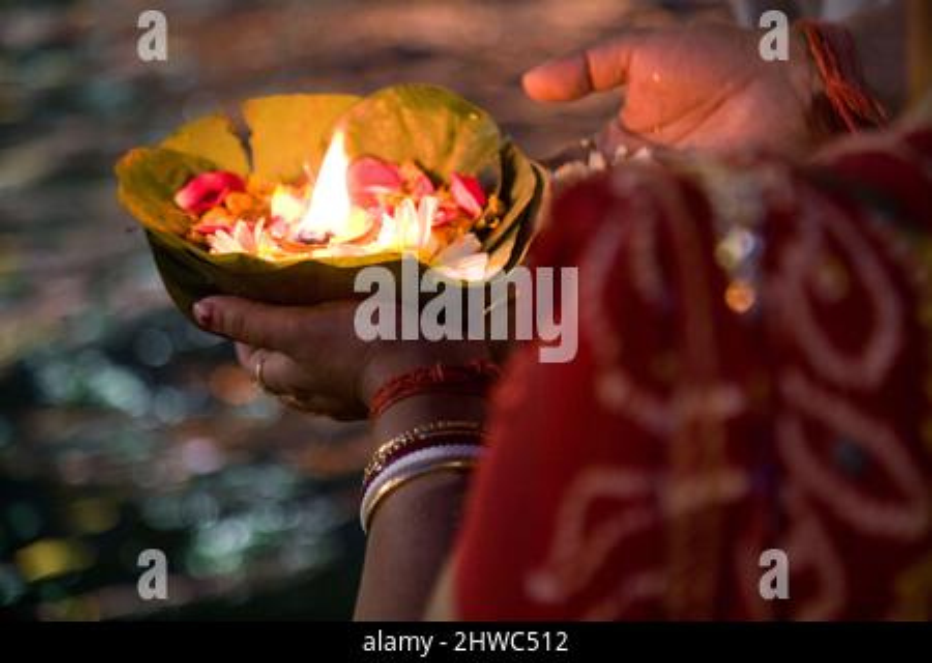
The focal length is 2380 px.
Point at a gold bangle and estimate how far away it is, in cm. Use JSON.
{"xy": [417, 436], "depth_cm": 108.7}
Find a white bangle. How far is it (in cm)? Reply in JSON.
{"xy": [415, 471], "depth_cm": 107.8}
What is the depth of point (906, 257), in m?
0.81
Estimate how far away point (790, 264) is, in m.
0.80
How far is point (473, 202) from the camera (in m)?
1.39
